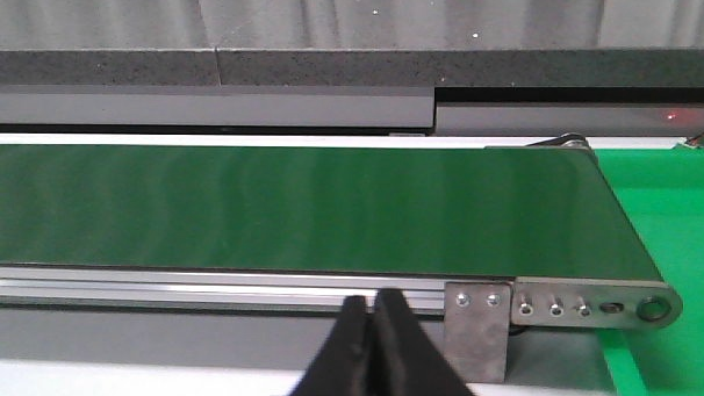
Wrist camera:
**Question:** Q: Based on the wrist camera image, which vertical direction must the end effector shift to point directly at the green tray located at (677, 375)?
**Answer:** down

**Question:** how far do the fingers have to go forward to get to the green tray located at (677, 375)
A rough figure will do.
**Answer:** 6 inches

**Question:** What direction, left or right, puts the gripper in line with the green tray located at (677, 375)?
**Answer:** right

